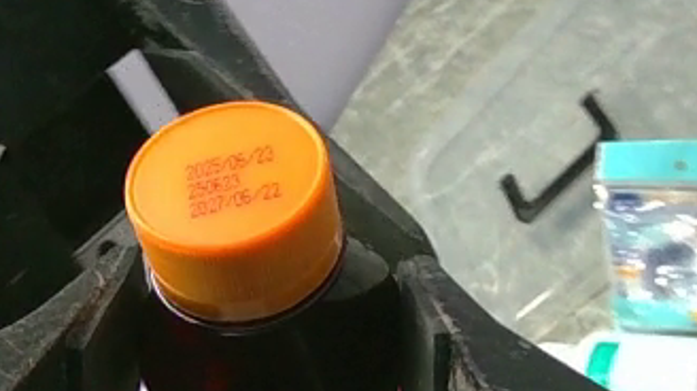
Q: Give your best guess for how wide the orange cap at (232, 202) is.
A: 2.7 cm
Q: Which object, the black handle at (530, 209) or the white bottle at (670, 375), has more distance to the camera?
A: the black handle
